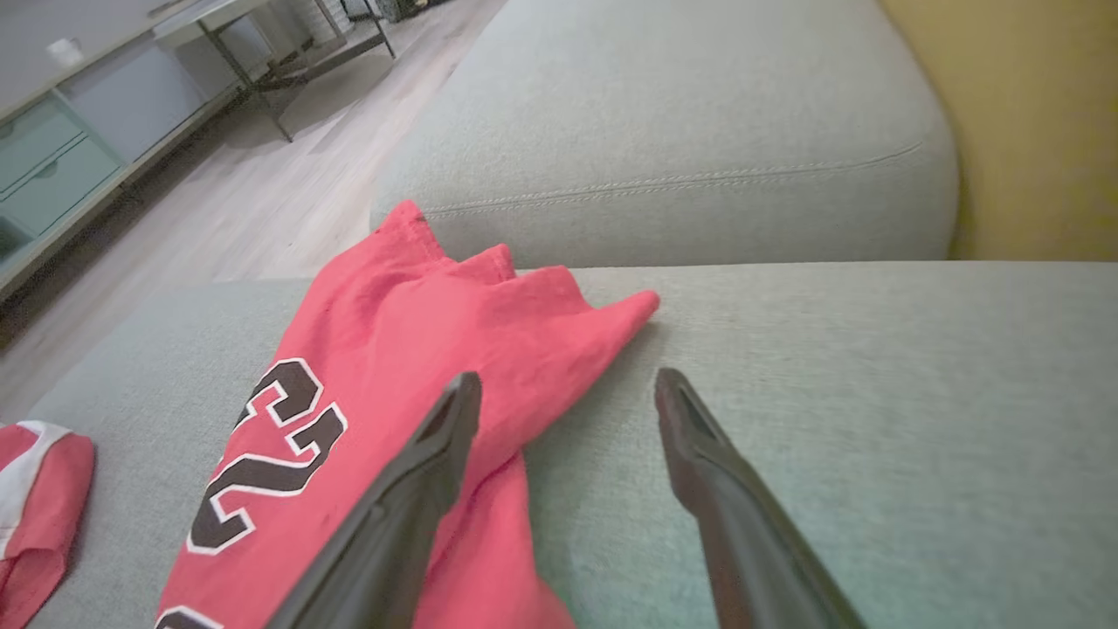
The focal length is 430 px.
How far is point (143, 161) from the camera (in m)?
1.658
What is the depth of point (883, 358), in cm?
17.0
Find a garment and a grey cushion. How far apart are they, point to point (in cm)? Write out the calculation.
Garment: pixel (413, 317), depth ≈ 21.0 cm
Grey cushion: pixel (650, 132), depth ≈ 35.9 cm
Difference across the image ≈ 22.3 cm
Depth difference = 35.9 - 21.0 = 14.9 cm
Total distance = √(difference across the image² + depth difference²) = √(22.3² + 14.9²) = 26.8 cm
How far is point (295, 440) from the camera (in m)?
0.208
